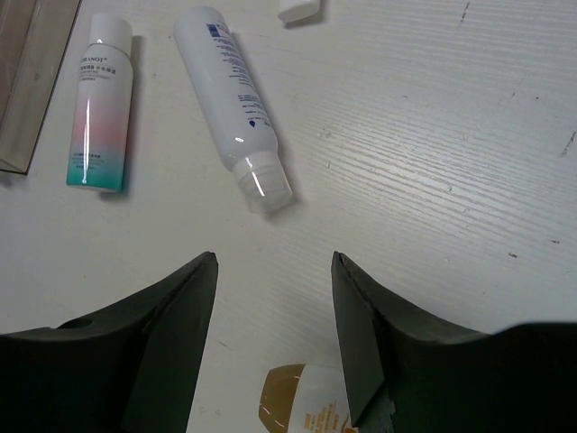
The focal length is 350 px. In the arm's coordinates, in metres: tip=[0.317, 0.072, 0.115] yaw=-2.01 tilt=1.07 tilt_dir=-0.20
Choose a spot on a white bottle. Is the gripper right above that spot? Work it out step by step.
White bottle: pixel (239, 124)
Where the gripper would land: (340, 264)
Gap right in the image: about -0.056 m
Gap up in the image: about 0.094 m
Image right, in the arm's axes = (cos(yaw), sin(yaw)) = (cos(-2.01), sin(-2.01)) = (-0.425, -0.905)
Image up, in the arm's axes = (-sin(yaw), cos(yaw)) = (0.905, -0.425)
Move = gap right * image right + gap up * image up = -0.056 * (-0.425, -0.905) + 0.094 * (0.905, -0.425) = (0.109, 0.011) m
Target = tip + move = (0.317, 0.072) + (0.109, 0.011) = (0.426, 0.083) m
Distance to move = sqrt(0.109^2 + 0.011^2) = 0.110 m
Lined up (within 0.02 m)? 0.110 >= 0.02, so no
